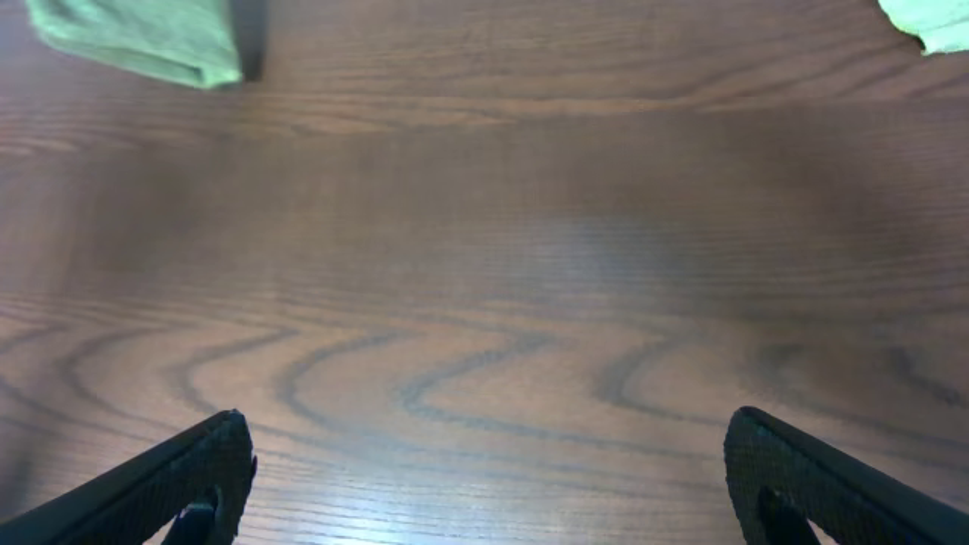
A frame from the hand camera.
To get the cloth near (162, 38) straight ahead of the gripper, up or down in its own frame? Up.
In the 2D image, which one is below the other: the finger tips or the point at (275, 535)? The point at (275, 535).
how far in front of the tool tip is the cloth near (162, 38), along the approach Roughly 35.7 cm.
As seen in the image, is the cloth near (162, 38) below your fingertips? No.
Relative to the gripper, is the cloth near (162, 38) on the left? Yes.
